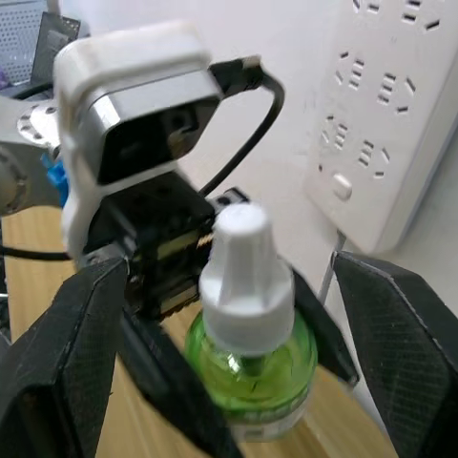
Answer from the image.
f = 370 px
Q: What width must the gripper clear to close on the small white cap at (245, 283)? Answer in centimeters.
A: Around 2.8 cm
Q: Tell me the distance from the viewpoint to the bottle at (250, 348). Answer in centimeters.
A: Around 11.5 cm
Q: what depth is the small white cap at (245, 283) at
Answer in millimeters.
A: Around 105 mm
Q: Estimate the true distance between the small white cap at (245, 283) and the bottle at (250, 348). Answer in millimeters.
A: Around 24 mm
